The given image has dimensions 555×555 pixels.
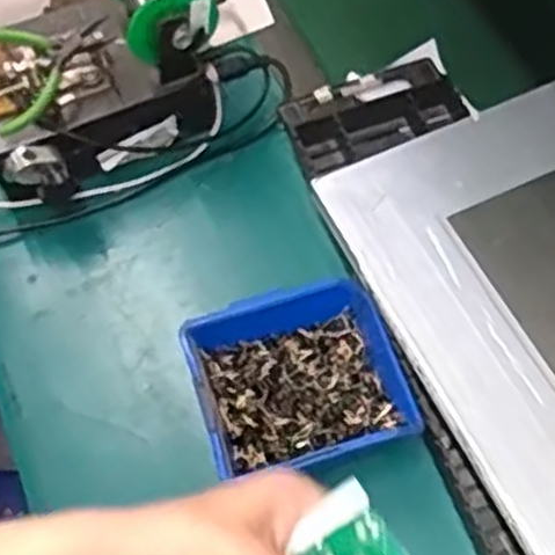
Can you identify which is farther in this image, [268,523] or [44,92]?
[44,92]

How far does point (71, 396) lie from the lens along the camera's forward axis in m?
0.620

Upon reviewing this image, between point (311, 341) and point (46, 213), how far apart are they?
0.824 feet

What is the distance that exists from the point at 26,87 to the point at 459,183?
0.326 meters

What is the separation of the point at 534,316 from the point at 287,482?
26.4 cm

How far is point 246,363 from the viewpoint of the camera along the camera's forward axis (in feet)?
1.905

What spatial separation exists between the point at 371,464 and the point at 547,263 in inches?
7.18

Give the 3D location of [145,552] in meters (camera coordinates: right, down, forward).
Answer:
(-0.054, 0.113, 0.342)

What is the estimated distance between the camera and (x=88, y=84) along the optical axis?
0.670 m

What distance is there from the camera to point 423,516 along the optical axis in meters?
0.546

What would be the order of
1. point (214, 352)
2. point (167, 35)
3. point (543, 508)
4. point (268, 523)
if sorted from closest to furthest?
point (268, 523) < point (543, 508) < point (214, 352) < point (167, 35)

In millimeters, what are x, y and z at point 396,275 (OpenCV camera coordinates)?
(81, -1, 575)

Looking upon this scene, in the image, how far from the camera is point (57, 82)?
0.637 metres

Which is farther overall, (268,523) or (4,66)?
(4,66)

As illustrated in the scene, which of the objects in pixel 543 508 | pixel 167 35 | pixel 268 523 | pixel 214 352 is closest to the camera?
pixel 268 523

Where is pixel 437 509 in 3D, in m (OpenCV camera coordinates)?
(0.105, 0.152, 0.545)

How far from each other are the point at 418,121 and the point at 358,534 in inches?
16.91

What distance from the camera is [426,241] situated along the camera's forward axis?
0.587 m

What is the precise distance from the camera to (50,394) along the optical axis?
2.042ft

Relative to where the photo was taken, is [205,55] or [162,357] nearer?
[162,357]

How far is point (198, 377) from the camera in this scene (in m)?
0.542

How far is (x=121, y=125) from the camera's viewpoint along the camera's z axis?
0.673 metres

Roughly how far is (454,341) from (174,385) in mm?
204
